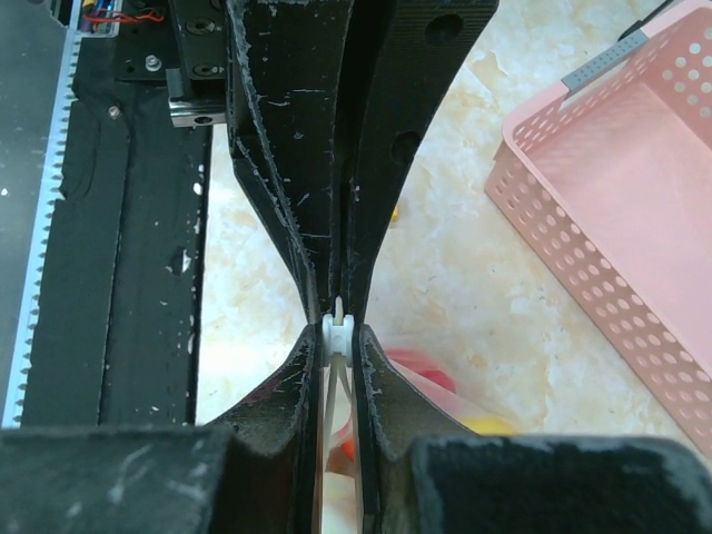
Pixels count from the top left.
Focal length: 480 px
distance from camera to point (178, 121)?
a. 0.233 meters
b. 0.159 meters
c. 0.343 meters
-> b
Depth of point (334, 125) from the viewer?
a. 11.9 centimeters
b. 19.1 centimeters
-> a
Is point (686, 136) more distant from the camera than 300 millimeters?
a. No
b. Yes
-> b
